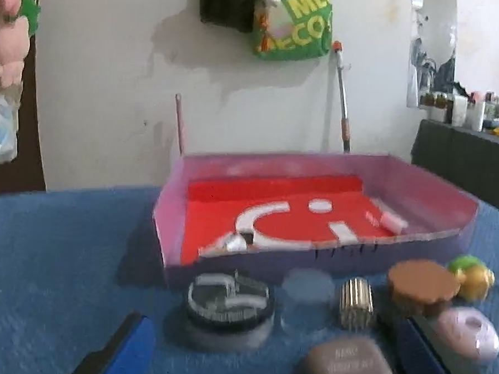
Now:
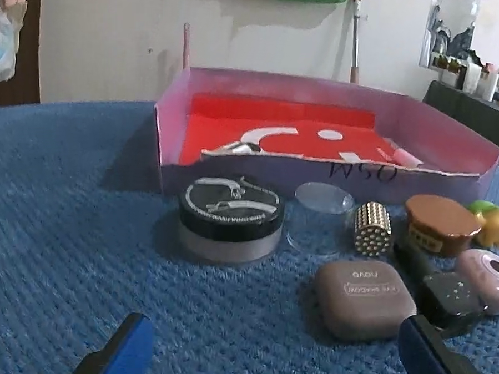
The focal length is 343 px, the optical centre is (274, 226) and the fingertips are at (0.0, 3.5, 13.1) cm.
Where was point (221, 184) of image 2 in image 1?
[217, 283]
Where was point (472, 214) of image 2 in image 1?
[452, 273]
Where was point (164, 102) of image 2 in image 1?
[161, 199]
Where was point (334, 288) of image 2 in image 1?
[319, 369]
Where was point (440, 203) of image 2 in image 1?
[421, 269]
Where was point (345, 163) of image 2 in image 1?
[329, 246]
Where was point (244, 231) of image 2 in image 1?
[241, 326]
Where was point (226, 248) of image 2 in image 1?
[227, 339]
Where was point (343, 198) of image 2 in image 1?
[328, 279]
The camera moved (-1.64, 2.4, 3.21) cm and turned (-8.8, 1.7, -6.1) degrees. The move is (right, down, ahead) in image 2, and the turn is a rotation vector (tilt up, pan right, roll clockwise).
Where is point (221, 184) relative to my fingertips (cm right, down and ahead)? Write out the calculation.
Match in image 1: (217, 283)
Lens distortion: small
Corrected for the turn = (217, 283) rotated by (8.8, -1.7, 6.1) degrees = (204, 223)
Disparity in y = 223 - 184 = 39 px
Pixels from centre = 223 - 226 = -3 px
Depth = (focal length × move down - pixels from centre × move ahead) / disparity = (343 × 2.4 - (-3) × 3.21) / 39 = (823.2 - (-9.63)) / 39 = 832.83 / 39 = 21.4 cm
Right of the camera = (x - centre x) × depth / focal length = (221 - 274) × 21.4 / 343 = -3.3 cm
Down from the camera = (y - centre y) × depth / focal length = (184 - 226) × 21.4 / 343 = -2.6 cm
Offset = (right, down, depth) - fingertips = (-3.3, -2.6, 21.4) - (0.0, 3.5, 13.1) = (-3.3, -6.1, 8.3) cm
Between the fingers? no
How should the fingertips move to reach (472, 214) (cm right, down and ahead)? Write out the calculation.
Match in image 1: (452, 273)
Lens distortion: too large to triangulate
Depth ≈ 24.2 cm
Right of the camera ≈ 15.9 cm
Down from the camera ≈ -0.9 cm
Offset = (right, down, depth) - fingertips = (15.9, -0.9, 24.2) - (0.0, 3.5, 13.1) = (15.9, -4.4, 11.1) cm
Between the fingers? no
